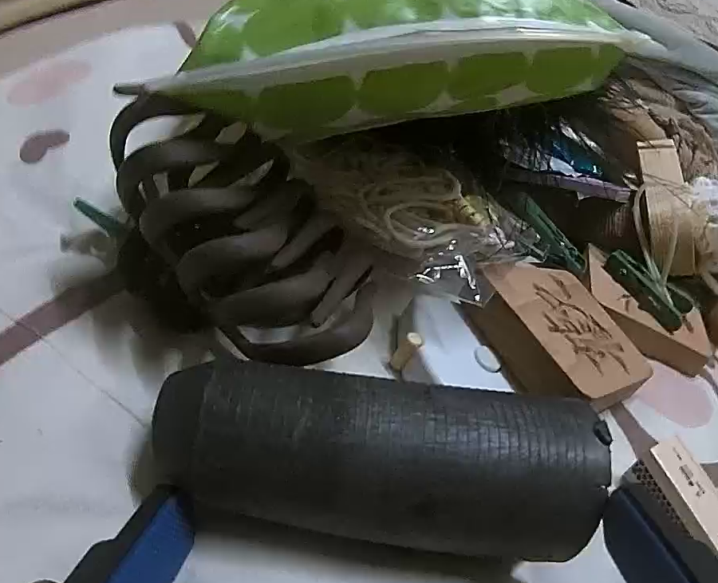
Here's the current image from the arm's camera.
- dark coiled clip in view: yes
